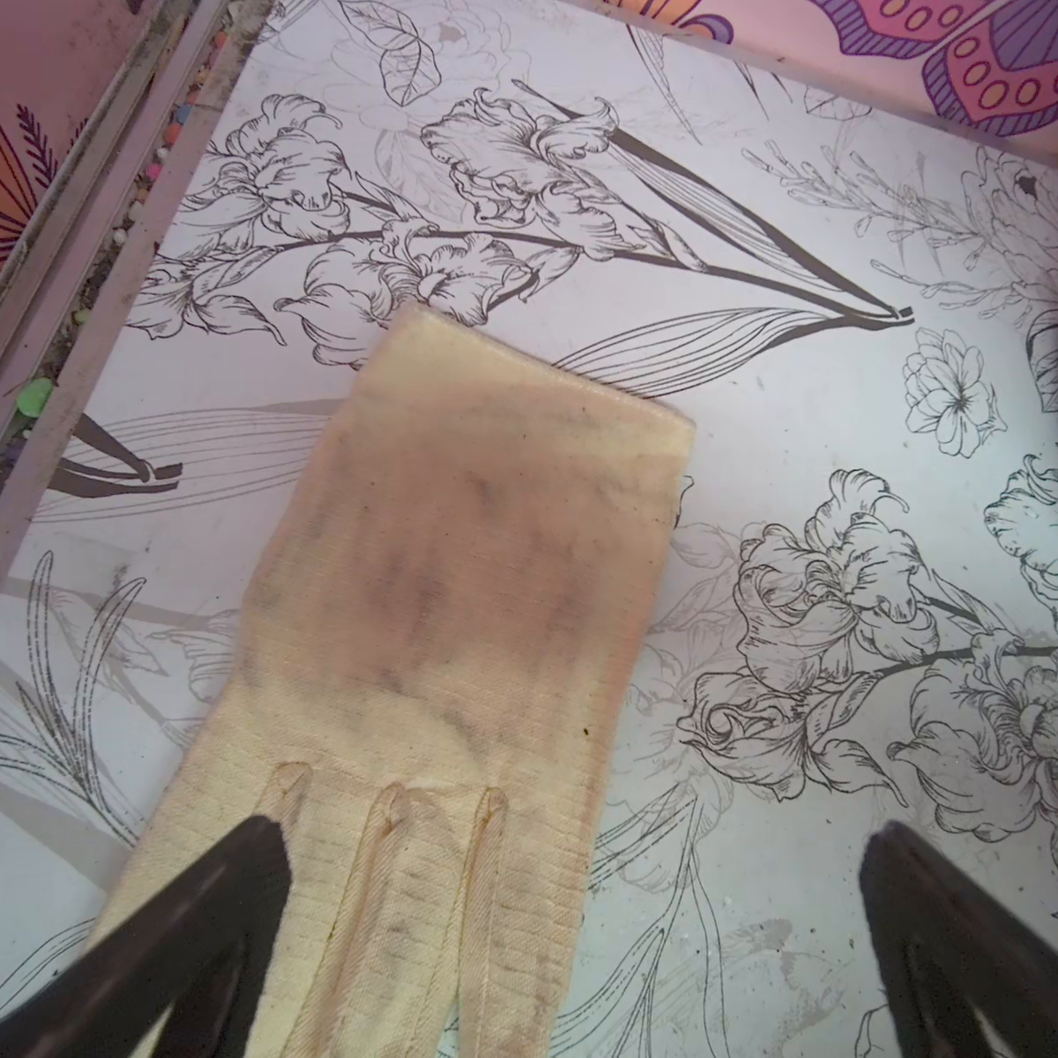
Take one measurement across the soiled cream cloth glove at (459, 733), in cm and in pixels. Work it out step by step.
Actual size ≈ 12.8 cm
Opposite edges: (237, 643), (603, 792)
Size in pixels = √((603 − 237)² + (792 − 643)²) = 395 px
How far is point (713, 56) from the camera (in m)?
0.330
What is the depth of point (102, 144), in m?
0.275
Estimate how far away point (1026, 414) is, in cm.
29.5
